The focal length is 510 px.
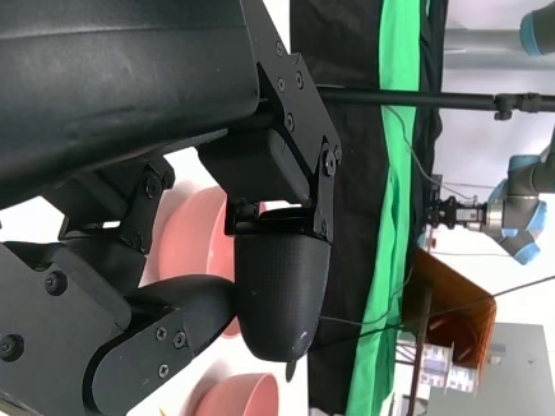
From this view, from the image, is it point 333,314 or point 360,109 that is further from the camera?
point 333,314

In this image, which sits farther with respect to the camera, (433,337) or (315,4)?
(433,337)

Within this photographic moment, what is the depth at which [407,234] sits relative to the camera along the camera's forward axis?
3.712ft

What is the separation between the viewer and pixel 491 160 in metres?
2.02

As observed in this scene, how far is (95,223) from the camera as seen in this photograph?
0.13 meters

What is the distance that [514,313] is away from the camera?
2.13 meters

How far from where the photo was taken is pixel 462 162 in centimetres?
205.9

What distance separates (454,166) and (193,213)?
188.5 cm

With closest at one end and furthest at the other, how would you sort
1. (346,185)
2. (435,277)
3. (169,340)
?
(169,340) → (346,185) → (435,277)

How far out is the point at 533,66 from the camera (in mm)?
1708

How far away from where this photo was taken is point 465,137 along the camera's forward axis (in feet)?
6.63

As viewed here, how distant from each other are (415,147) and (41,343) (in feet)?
3.69

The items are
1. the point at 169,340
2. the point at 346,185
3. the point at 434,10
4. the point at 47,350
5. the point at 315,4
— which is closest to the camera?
the point at 47,350

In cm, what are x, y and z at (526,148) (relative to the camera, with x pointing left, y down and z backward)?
(-94.8, -22.4, -195.7)

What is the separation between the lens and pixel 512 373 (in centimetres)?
149.2

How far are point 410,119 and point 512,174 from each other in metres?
0.51

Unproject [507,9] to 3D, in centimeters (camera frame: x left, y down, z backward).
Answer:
(-85.0, -73.4, -193.5)

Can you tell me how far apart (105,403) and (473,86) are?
1.97 m

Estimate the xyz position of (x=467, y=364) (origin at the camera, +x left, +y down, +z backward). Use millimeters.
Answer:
(-430, 354, -1126)

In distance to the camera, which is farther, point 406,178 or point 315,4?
point 406,178

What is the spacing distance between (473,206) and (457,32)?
0.70 metres

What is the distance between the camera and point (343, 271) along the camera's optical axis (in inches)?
39.12

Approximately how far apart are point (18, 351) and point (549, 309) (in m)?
2.35
